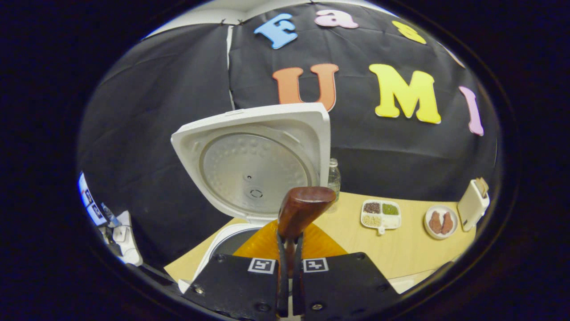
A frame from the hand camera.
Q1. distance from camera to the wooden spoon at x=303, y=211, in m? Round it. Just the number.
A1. 0.07

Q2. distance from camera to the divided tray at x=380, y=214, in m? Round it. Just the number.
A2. 0.39

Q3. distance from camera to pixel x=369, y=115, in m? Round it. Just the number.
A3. 0.50

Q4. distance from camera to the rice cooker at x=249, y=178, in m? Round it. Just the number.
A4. 0.20

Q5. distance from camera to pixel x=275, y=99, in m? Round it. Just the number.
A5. 0.61

